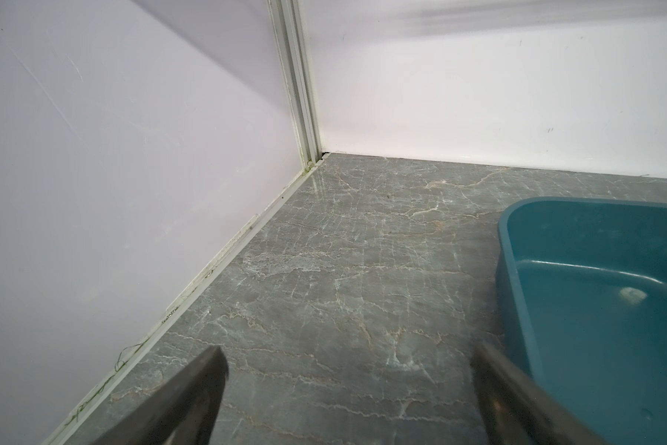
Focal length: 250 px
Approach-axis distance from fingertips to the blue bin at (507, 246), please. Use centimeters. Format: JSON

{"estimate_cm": 8.6}

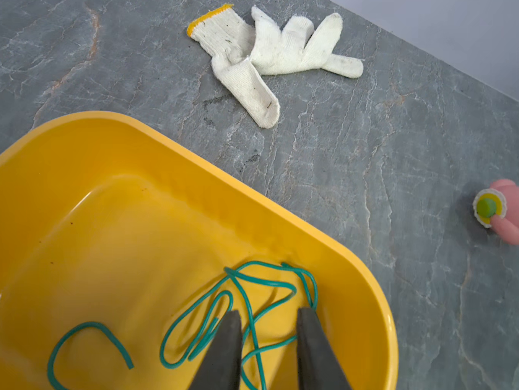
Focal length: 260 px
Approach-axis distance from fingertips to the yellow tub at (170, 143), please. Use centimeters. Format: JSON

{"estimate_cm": 9.6}

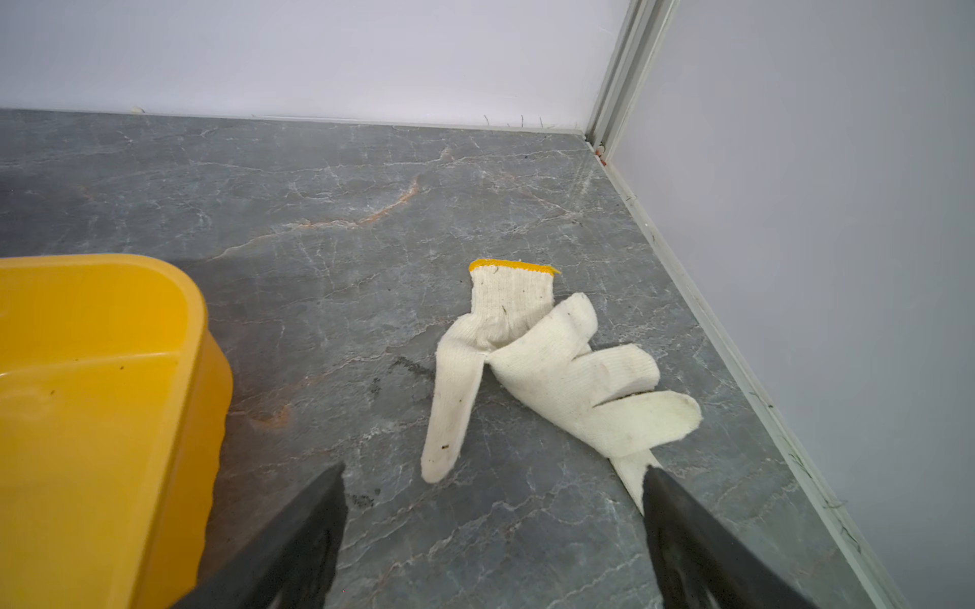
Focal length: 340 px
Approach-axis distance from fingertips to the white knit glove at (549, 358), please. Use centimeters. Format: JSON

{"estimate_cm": 10.9}

